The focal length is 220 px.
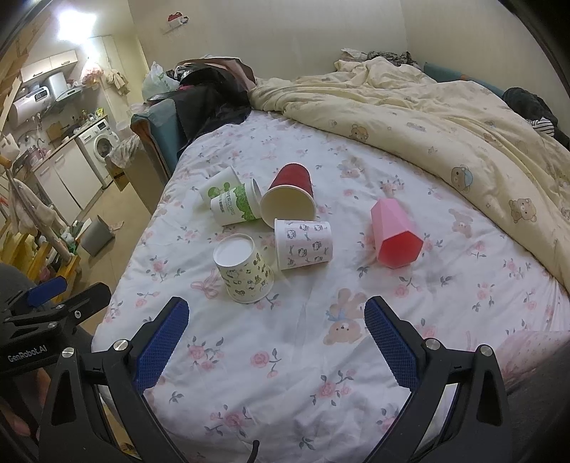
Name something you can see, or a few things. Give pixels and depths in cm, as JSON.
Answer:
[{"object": "inverted yellow patterned cup", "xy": [244, 269], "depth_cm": 25.3}, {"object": "cream duvet", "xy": [445, 118], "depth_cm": 45.8}]

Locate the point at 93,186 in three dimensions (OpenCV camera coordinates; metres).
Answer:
(-2.242, -0.624, 1.938)

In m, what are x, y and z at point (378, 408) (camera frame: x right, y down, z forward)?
(0.104, 0.175, 0.154)

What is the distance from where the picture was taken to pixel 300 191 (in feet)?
1.023

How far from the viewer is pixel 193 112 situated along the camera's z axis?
28.54 inches

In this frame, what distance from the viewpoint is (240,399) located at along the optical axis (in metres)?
0.184

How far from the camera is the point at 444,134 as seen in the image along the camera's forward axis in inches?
14.90

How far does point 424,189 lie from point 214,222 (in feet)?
1.384

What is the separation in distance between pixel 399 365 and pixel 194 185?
547 millimetres

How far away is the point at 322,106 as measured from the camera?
0.592 metres

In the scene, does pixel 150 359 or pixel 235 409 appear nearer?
pixel 150 359

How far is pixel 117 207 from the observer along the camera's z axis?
1606 mm

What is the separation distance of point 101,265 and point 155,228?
47.76 inches

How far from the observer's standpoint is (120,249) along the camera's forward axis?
1.194 metres

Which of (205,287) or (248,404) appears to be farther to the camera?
(205,287)

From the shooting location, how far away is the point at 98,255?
1.215 m

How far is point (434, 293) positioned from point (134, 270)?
482 mm
